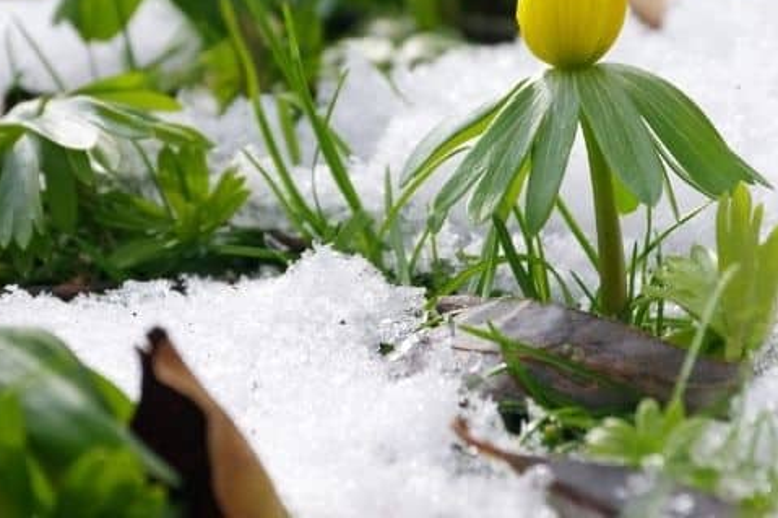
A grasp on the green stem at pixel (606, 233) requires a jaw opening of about 3 millimeters.
